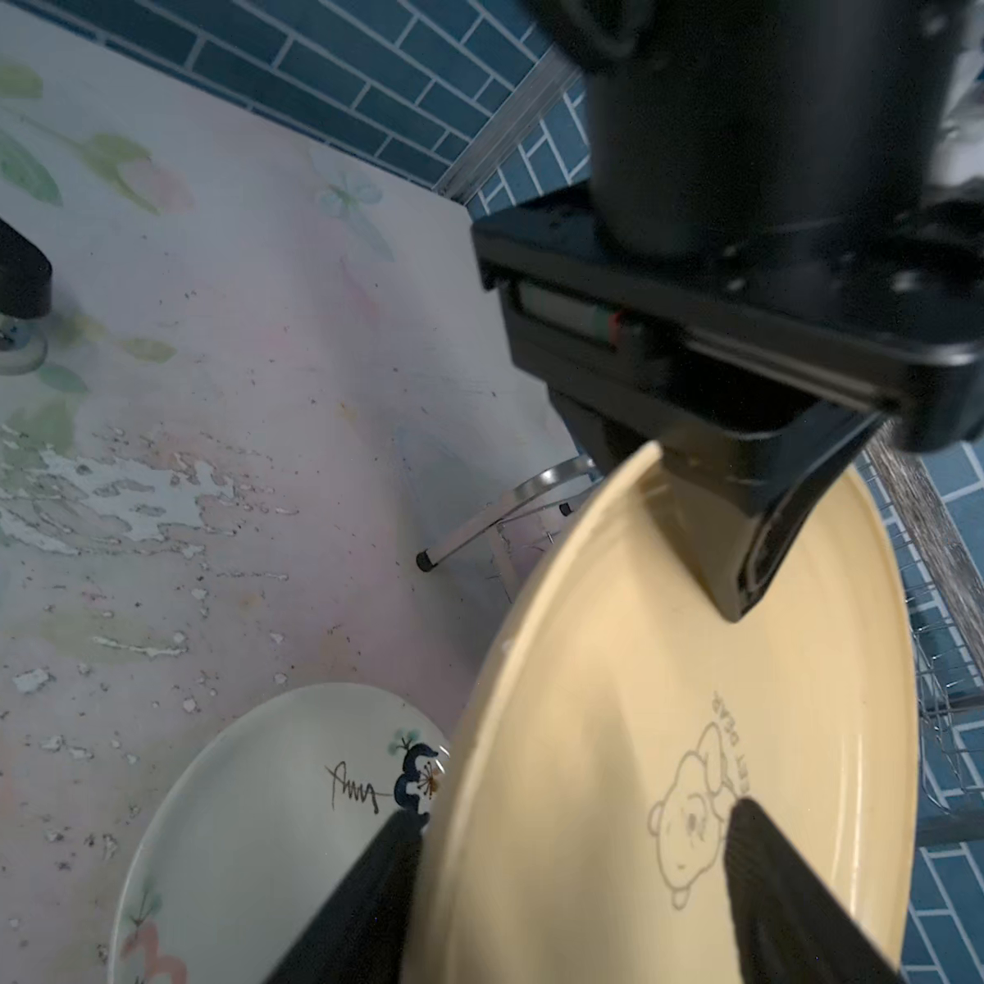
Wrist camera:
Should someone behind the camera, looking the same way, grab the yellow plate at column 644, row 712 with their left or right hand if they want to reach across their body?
left

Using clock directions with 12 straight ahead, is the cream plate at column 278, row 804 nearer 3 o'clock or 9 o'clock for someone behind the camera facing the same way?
9 o'clock

